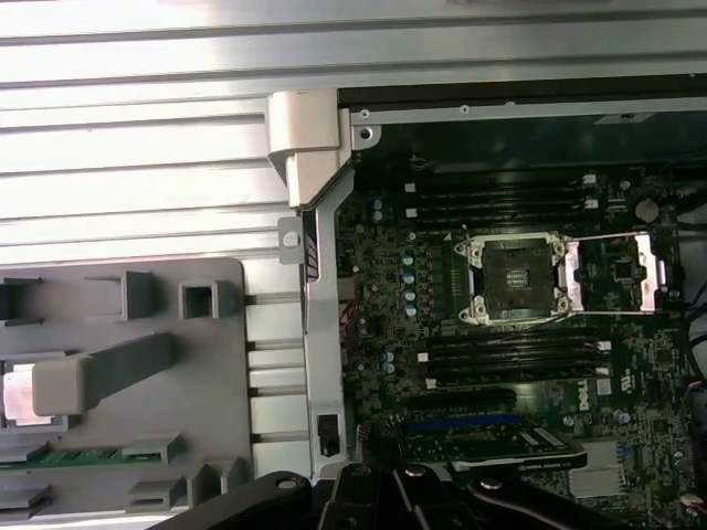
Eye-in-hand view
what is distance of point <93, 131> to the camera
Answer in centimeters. approx. 38.0 centimeters
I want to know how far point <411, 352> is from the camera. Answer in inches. approx. 14.2 inches
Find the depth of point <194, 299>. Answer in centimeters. approx. 34.9 centimeters
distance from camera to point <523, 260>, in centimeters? approx. 36.2 centimeters
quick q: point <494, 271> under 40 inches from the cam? yep
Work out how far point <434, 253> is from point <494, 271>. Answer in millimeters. approx. 53 millimeters
